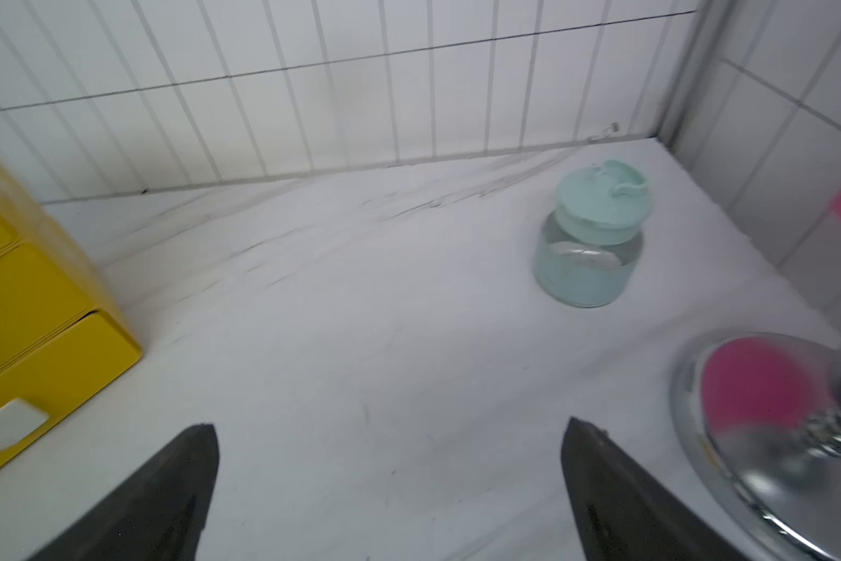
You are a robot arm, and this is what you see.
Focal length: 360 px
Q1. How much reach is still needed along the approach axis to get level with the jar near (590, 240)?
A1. Roughly 191 millimetres.

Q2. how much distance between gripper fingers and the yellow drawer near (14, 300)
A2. Roughly 310 millimetres.

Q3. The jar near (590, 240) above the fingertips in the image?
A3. Yes.

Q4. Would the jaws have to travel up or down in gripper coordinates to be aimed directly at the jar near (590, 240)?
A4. Down.

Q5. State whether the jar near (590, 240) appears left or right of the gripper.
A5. Right.

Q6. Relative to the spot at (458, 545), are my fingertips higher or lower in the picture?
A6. Higher.

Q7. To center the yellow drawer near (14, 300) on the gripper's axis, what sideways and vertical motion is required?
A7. Left 267 millimetres, down 64 millimetres.

